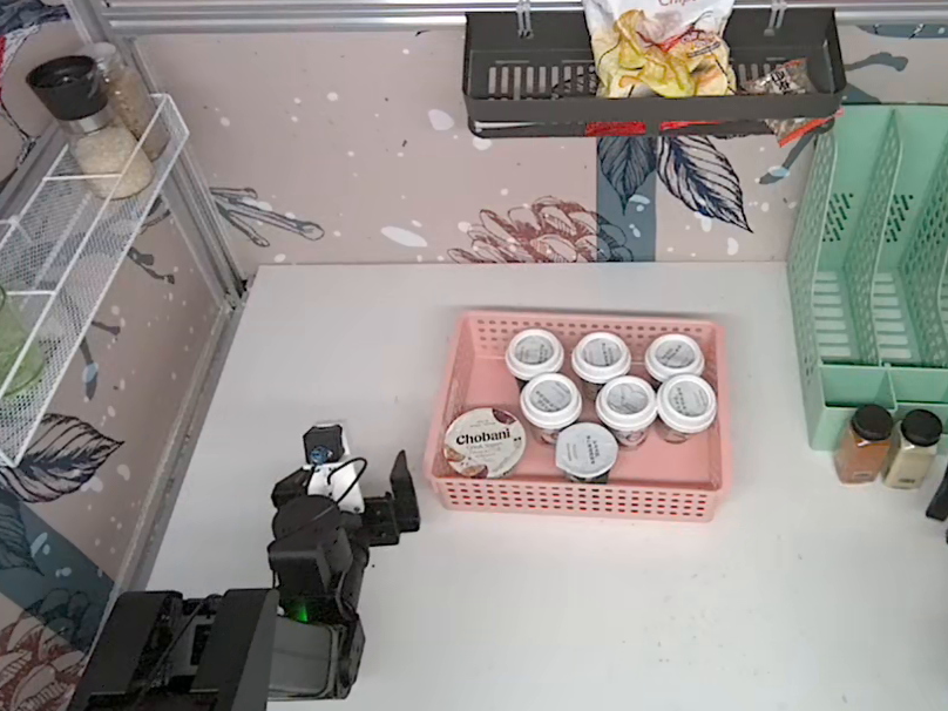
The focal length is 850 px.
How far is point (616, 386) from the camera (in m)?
1.02
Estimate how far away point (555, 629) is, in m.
0.90
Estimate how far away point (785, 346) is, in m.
1.15
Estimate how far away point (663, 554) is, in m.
0.96
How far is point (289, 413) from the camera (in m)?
1.09
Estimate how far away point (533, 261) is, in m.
1.27
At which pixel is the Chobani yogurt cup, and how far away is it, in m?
(485, 442), 0.994 m
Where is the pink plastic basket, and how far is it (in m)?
(548, 413), 0.997 m
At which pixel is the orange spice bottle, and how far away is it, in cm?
(854, 462), 97.7 cm
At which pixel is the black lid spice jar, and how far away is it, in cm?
(74, 87), 79.6 cm
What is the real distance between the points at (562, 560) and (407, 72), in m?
0.61
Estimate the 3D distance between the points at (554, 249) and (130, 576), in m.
0.69
